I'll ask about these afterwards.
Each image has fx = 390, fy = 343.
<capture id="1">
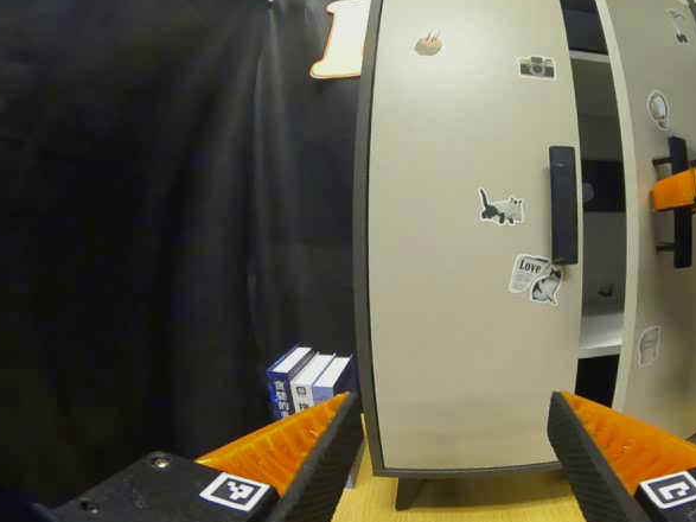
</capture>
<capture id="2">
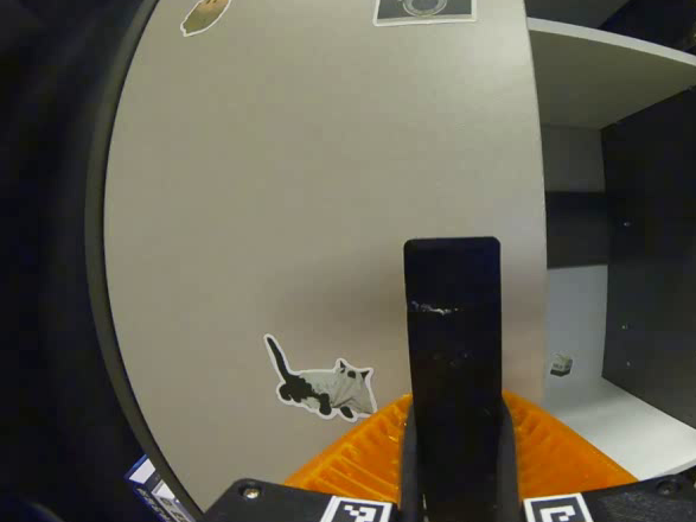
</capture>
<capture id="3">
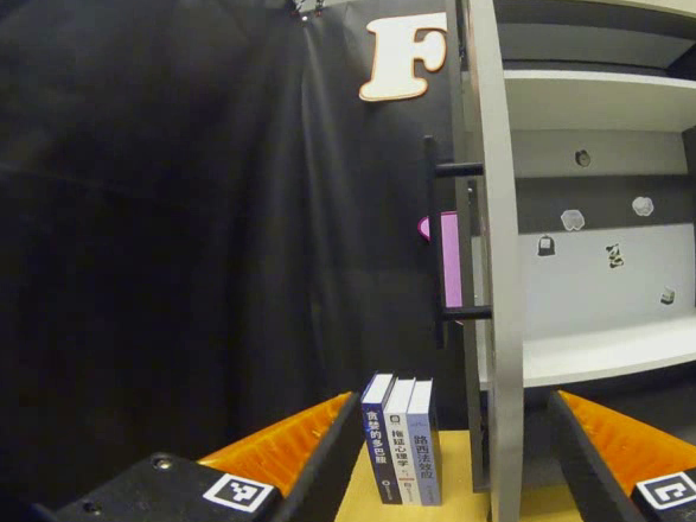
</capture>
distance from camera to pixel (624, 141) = 0.516 m
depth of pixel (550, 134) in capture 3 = 0.554 m
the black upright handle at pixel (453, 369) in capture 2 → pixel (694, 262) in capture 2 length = 0.342 m
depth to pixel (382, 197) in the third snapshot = 0.786 m
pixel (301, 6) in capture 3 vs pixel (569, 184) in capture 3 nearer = pixel (569, 184) in capture 3
